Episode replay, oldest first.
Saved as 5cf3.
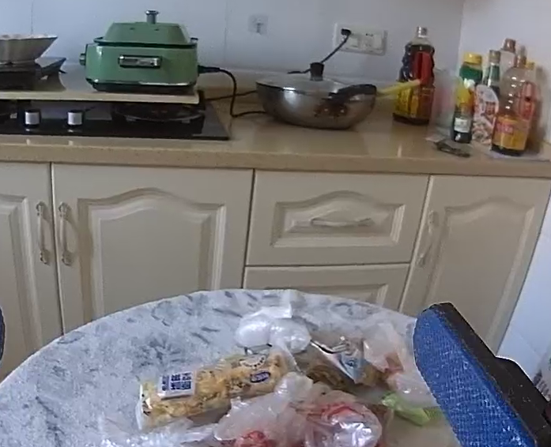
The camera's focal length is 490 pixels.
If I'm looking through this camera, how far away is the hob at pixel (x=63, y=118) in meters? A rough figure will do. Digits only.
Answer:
1.03
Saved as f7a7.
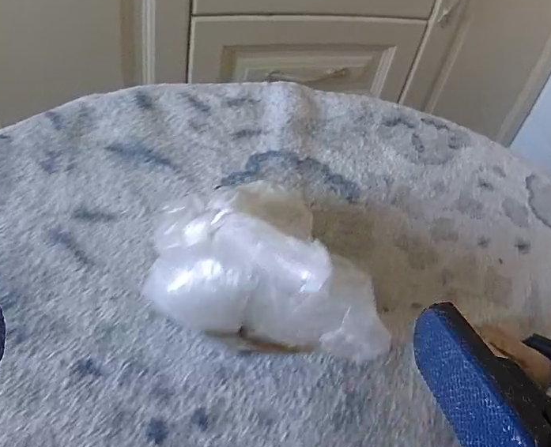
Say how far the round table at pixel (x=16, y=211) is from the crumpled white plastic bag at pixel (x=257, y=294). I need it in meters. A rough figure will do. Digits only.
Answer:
0.13
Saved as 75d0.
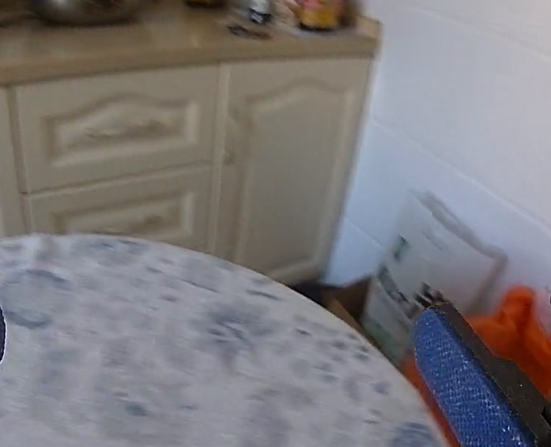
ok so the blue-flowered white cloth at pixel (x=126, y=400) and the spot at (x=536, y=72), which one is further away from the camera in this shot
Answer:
spot at (x=536, y=72)
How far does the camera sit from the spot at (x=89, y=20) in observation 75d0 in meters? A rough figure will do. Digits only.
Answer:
0.93
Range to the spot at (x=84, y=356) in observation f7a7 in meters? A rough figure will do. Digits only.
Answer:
0.18
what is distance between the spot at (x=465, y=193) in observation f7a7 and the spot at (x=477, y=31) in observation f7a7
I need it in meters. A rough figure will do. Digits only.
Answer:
0.68
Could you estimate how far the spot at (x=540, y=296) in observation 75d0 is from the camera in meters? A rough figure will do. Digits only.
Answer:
0.88
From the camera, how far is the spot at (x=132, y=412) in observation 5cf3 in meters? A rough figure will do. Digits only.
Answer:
0.47
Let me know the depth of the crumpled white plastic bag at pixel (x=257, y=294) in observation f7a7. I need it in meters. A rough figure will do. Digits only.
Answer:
0.15
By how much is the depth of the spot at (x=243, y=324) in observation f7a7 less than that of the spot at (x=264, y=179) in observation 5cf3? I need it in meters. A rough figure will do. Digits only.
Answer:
0.87
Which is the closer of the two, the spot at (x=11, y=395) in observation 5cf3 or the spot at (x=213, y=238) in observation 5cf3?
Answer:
spot at (x=11, y=395) in observation 5cf3
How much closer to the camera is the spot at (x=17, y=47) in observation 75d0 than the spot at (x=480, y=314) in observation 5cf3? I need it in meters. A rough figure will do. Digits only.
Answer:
0.63
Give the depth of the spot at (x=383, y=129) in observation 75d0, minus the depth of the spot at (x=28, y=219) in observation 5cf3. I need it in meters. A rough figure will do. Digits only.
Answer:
0.26
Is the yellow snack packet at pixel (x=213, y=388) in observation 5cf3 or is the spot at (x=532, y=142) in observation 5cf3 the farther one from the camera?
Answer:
spot at (x=532, y=142) in observation 5cf3
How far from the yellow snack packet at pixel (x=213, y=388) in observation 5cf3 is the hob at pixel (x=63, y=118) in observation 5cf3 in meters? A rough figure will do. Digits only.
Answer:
0.80
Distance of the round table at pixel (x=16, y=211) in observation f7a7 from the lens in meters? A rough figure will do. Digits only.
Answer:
0.21
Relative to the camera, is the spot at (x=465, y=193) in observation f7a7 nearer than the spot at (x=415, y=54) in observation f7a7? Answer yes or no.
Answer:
yes
